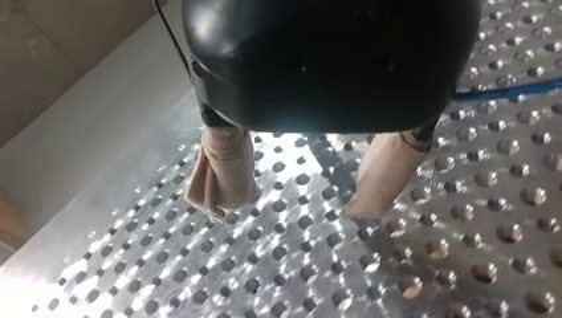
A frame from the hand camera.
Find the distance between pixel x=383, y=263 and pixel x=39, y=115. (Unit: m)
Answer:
2.357 m.
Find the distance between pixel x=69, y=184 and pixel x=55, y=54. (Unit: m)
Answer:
0.898 m.
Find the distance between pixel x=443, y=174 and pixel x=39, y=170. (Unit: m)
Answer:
1.891 m.
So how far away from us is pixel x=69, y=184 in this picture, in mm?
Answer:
1553 mm.
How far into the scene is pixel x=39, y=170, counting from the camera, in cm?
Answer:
171.4 cm.
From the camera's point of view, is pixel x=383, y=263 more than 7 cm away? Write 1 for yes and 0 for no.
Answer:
1
